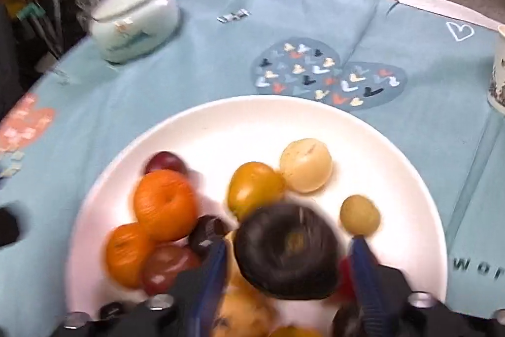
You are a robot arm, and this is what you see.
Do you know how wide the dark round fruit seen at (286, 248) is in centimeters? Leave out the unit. 3.9
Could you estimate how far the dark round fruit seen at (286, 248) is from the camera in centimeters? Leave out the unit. 10.7
